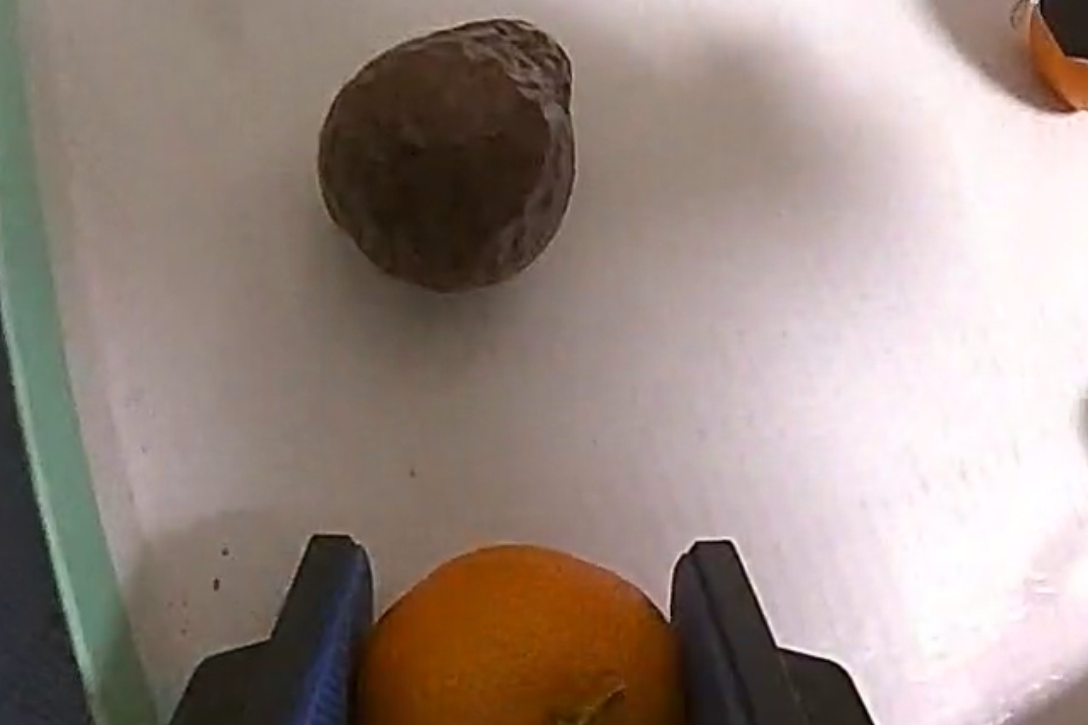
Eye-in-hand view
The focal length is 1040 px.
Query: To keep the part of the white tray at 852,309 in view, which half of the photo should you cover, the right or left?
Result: left
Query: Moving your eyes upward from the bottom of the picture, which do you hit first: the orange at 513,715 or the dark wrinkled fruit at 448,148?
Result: the orange
